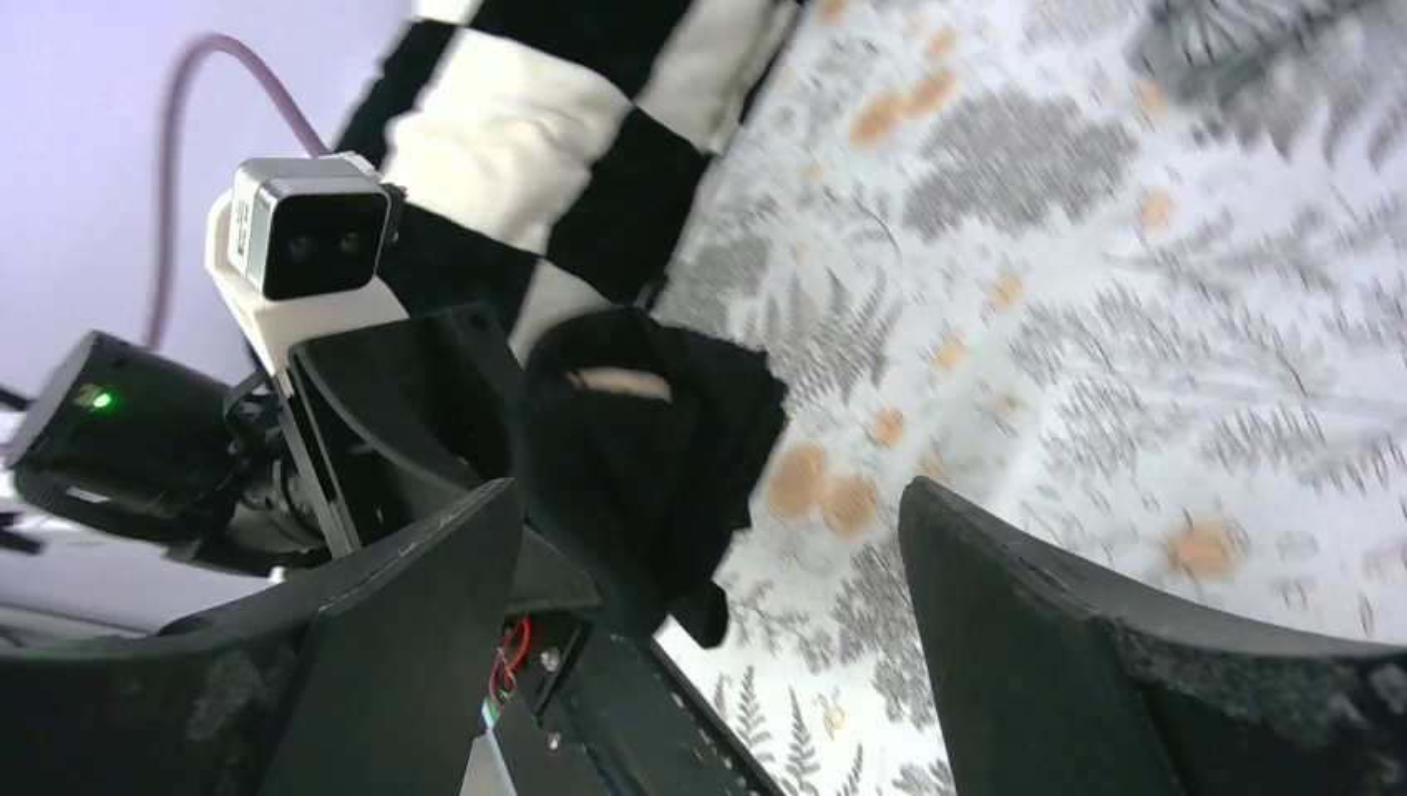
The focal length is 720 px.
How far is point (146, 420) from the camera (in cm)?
24.9
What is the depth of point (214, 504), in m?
0.28
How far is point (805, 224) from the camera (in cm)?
45.2
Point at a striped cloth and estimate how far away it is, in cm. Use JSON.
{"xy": [550, 115], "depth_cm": 51.0}
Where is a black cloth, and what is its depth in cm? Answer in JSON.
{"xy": [637, 468], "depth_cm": 18.3}
